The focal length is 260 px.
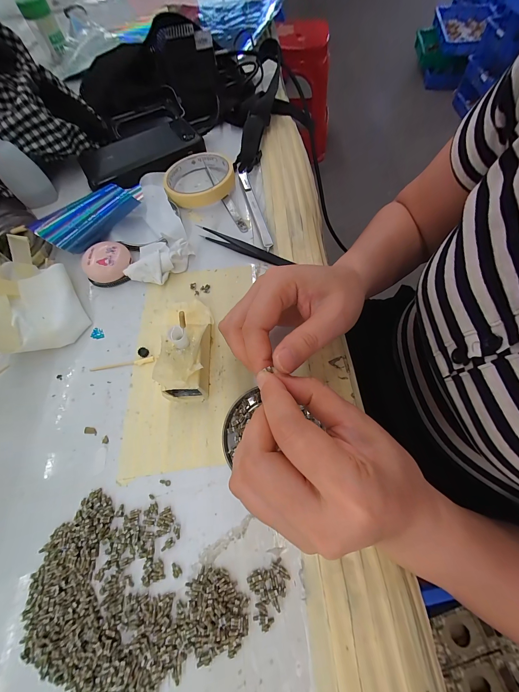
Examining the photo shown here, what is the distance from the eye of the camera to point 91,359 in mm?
246

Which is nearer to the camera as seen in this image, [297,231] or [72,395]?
[72,395]

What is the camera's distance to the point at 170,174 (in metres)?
0.337

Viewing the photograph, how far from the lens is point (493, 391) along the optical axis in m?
0.185

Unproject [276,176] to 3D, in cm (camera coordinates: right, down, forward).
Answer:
(2.2, -21.3, 32.7)

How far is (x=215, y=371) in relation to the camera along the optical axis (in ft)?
0.772

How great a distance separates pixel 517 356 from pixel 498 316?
0.096ft

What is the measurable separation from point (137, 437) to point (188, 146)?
1.180ft

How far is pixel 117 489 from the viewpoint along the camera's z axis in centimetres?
20.0

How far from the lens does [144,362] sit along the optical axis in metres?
0.240

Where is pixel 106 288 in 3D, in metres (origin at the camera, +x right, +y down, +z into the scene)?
(-0.165, -0.062, 0.281)

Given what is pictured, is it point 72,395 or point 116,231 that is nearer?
point 72,395

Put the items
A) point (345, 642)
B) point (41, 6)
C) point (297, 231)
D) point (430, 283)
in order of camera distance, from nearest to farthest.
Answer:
point (345, 642)
point (430, 283)
point (297, 231)
point (41, 6)

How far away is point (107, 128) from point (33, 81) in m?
0.081

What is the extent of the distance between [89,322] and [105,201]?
0.418 feet

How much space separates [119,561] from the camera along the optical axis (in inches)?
7.07

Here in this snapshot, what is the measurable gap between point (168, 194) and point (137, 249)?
3.26 inches

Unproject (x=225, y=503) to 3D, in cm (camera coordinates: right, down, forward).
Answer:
(-2.5, 11.7, 19.4)

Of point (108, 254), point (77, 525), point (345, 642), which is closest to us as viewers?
point (345, 642)

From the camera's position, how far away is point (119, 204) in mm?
276

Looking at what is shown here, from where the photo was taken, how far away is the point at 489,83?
4.718ft

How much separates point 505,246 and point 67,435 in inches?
14.11

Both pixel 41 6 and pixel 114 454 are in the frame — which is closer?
pixel 114 454
